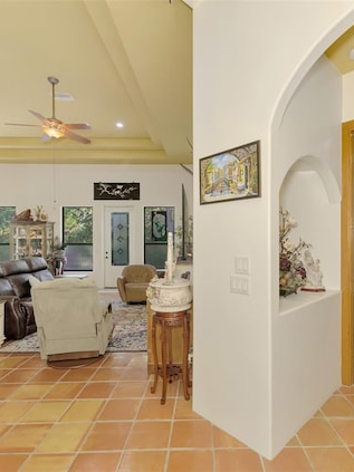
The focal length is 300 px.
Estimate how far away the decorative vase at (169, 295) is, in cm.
249.6
